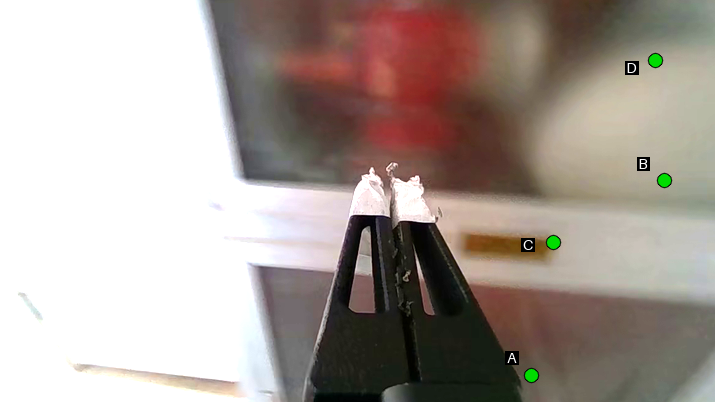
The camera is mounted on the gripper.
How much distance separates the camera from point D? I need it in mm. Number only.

295

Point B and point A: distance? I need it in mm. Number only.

308

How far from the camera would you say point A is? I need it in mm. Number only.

521

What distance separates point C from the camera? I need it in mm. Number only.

386

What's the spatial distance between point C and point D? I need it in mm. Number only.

174

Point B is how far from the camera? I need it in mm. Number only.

347

